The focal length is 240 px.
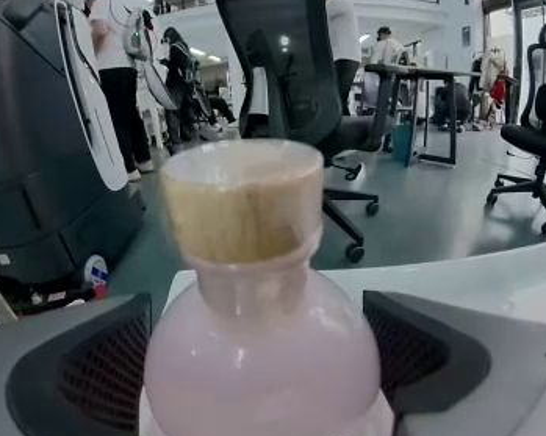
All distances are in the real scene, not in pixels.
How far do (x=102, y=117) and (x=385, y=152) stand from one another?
85.91 inches

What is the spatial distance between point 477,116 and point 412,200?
179.56 inches

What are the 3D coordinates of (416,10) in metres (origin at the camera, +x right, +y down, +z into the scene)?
(3.478, -4.717, 3.777)

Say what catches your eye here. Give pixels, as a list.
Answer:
- tan cap (243, 200)

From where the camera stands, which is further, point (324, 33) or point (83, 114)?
point (83, 114)

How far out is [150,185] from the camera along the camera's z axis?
1.60 metres

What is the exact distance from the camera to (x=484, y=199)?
1202 millimetres

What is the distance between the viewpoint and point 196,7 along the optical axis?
3.93 m

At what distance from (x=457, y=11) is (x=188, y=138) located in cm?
623.2

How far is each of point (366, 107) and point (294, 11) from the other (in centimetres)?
210.2

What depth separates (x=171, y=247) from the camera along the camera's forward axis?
0.98m

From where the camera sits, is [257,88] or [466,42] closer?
[257,88]

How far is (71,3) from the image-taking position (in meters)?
0.46

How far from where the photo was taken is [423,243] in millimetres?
921

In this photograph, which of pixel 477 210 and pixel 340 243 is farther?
pixel 477 210

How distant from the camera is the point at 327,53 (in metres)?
0.55

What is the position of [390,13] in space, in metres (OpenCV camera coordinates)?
(2.795, -4.604, 3.923)

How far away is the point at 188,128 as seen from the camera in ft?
10.21
